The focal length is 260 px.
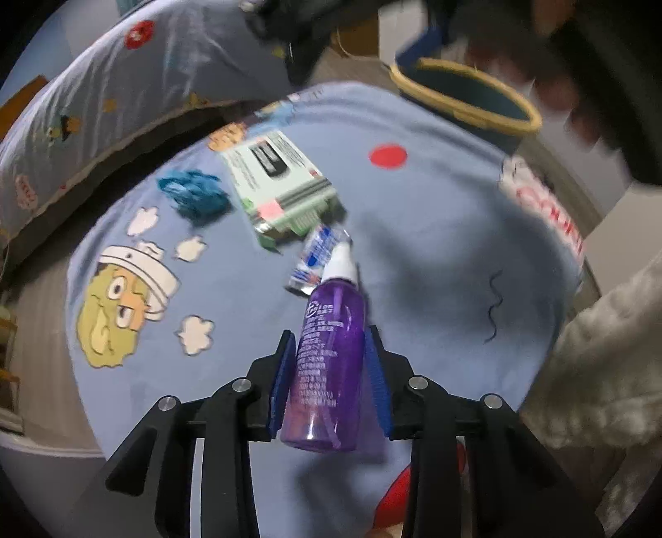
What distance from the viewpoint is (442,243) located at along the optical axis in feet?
0.604

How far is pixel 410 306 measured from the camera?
0.164m

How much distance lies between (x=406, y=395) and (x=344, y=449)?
0.037 metres

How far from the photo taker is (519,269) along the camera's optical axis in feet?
0.542

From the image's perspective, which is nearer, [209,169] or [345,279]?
[345,279]

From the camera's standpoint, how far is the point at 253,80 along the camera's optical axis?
399 mm

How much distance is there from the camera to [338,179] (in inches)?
8.81

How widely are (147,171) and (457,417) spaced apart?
94.8 cm

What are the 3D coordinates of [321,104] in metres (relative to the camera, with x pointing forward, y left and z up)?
(0.281, 0.013, 0.220)

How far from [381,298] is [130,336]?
209mm

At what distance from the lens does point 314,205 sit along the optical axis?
18.9cm

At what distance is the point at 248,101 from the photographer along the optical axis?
0.453 metres

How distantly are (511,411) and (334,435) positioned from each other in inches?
2.56

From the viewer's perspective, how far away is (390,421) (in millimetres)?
64

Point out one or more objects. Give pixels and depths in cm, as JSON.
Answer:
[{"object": "purple bottle", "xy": [327, 364], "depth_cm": 10.2}, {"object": "tabletop", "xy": [434, 257], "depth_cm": 17.9}, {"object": "crumpled blue wad", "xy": [195, 197], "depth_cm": 19.4}, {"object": "small blue-and-white wrapper", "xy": [317, 259], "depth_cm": 17.7}, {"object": "green box", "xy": [277, 186], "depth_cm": 20.0}]

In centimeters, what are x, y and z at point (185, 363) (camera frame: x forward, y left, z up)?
(15.4, 10.4, -6.5)

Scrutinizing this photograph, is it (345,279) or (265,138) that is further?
(265,138)

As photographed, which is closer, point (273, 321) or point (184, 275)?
point (273, 321)
